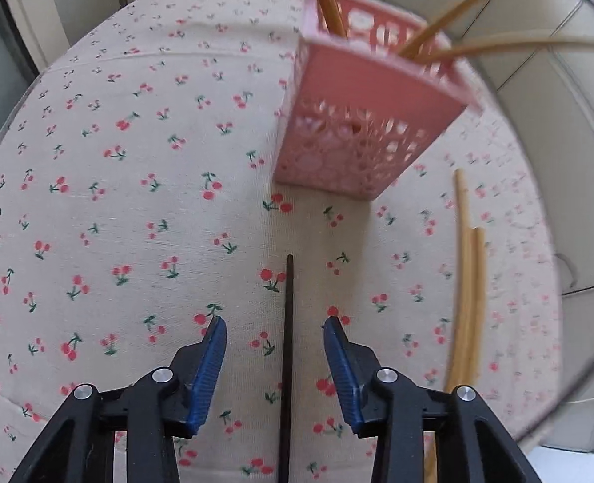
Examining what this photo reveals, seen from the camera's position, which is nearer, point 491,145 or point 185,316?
point 185,316

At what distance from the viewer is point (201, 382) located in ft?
0.242

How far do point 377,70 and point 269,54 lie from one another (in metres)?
0.175

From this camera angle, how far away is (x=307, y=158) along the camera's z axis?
0.452ft

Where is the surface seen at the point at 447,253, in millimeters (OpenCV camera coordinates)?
(112, 7, 182)

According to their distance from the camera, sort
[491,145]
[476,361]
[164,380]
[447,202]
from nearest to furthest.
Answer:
[164,380]
[476,361]
[447,202]
[491,145]

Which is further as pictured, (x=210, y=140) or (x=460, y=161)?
(x=460, y=161)

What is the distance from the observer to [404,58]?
0.338 ft

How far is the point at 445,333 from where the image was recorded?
16.3cm

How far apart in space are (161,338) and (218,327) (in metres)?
0.043

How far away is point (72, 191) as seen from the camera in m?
0.133

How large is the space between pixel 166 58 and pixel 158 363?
0.787 ft

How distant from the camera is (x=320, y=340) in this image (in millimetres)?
144

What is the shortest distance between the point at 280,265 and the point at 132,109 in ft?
0.522

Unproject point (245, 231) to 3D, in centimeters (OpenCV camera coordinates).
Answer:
(-2.9, -0.6, 15.2)

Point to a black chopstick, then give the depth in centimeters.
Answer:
[288, 366], 13.5 centimeters

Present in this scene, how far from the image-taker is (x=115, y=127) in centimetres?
15.3

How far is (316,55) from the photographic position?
7.7 cm
